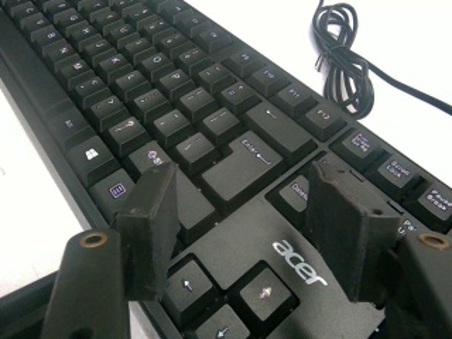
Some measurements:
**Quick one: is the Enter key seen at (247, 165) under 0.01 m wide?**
No

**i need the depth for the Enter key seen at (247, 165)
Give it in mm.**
Maybe 132 mm.

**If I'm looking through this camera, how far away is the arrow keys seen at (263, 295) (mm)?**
About 104 mm.

